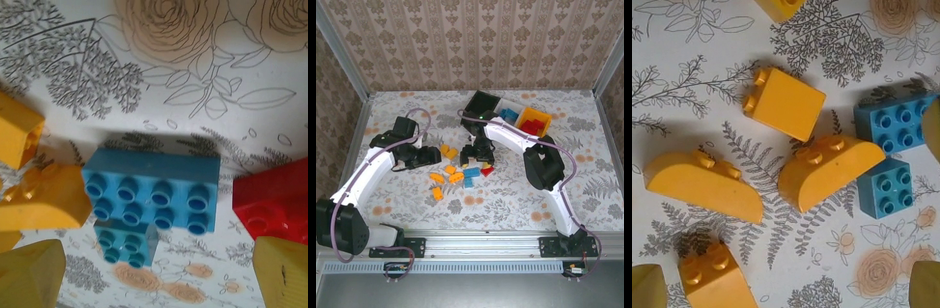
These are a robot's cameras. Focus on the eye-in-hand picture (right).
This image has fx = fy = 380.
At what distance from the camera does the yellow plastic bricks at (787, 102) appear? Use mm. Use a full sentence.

Seen from the camera, the yellow plastic bricks at (787, 102) lies at a depth of 218 mm.

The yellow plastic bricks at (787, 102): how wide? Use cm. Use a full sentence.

Side to side, the width of the yellow plastic bricks at (787, 102) is about 4.2 cm.

